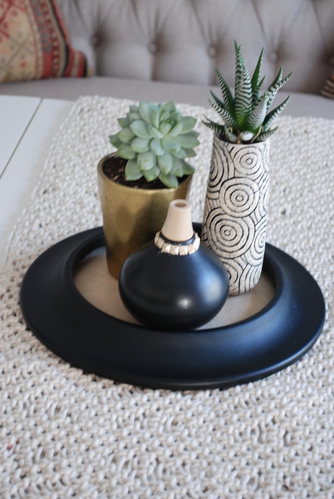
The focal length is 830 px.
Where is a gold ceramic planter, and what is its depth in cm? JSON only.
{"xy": [131, 214], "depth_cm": 98.8}
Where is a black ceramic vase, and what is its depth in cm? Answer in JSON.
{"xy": [174, 277], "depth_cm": 91.3}
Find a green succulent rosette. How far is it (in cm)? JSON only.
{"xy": [156, 143], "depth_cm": 95.0}
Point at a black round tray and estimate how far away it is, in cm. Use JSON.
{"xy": [169, 347], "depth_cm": 91.5}
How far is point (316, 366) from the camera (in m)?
0.962
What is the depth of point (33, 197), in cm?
127.4
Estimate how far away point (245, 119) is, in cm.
93.3
